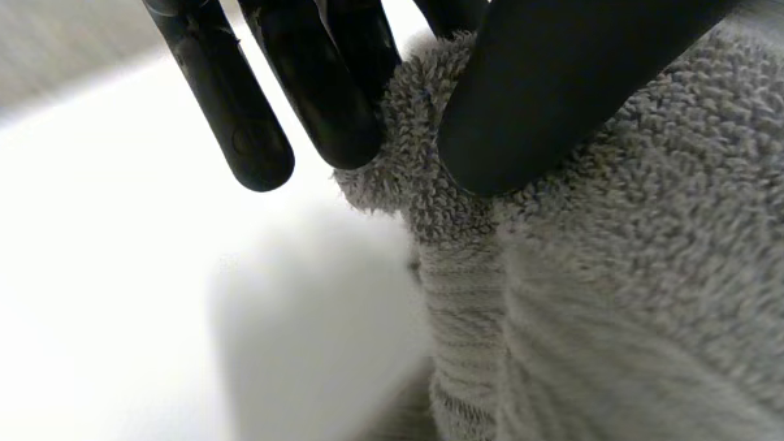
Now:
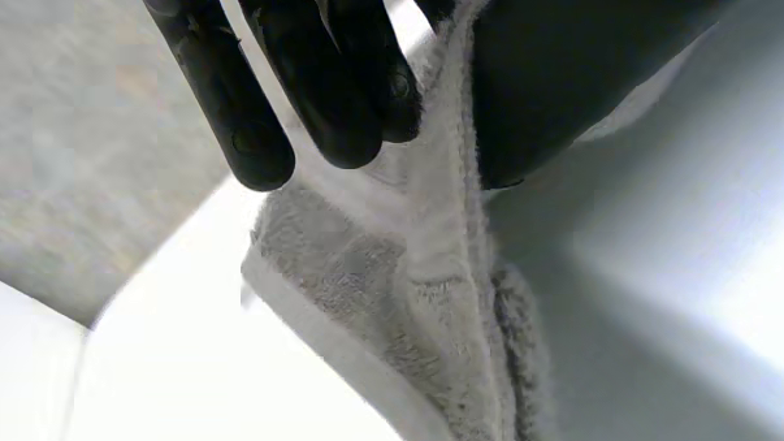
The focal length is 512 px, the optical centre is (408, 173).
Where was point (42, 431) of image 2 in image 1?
out of view
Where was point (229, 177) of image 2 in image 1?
[53, 96]
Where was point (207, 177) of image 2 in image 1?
[24, 87]
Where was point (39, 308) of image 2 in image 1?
out of view
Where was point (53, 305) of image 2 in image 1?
out of view
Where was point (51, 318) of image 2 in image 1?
out of view
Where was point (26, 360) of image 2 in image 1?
out of view
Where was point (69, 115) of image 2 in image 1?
out of view
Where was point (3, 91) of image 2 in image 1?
out of view
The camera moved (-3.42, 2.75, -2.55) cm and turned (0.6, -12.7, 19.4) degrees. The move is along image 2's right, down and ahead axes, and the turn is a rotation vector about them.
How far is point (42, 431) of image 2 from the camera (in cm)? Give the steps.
In image 1: out of view, so can't triangulate
Depth ≈ 42.4 cm
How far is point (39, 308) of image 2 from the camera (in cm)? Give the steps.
In image 1: out of view, so can't triangulate
Depth ≈ 55.9 cm
